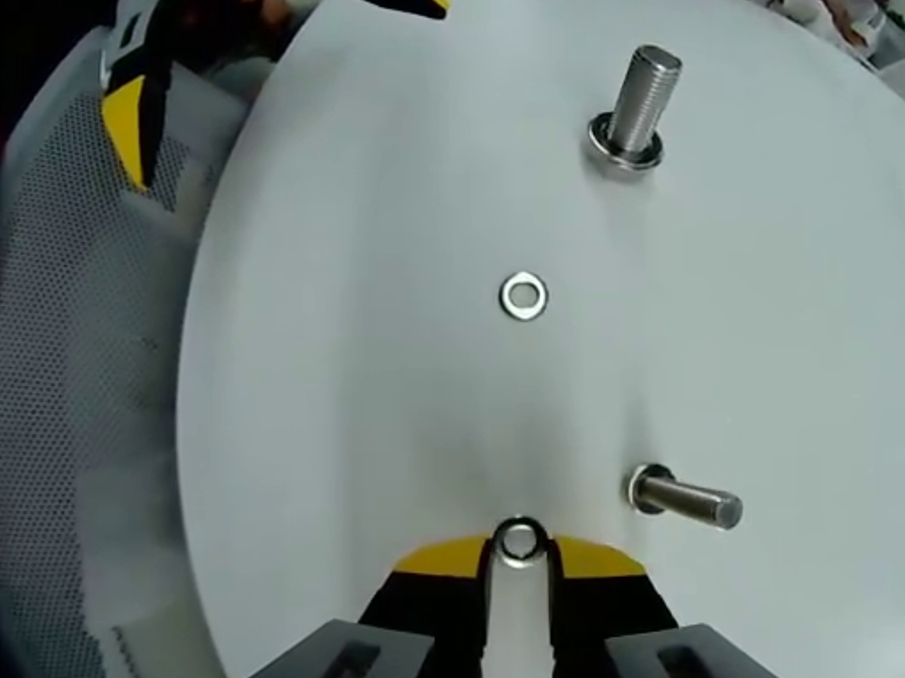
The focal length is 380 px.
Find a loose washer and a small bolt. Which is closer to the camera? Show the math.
Loose washer: at (524, 296), depth ~ 14.5 cm
Small bolt: at (684, 500), depth ~ 9.4 cm
Compare the depths: 9.4 < 14.5
Answer: small bolt
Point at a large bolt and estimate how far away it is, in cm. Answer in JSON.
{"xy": [633, 109], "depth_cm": 11.7}
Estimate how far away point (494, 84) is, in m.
0.166
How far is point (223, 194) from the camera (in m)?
0.158
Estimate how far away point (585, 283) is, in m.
0.146
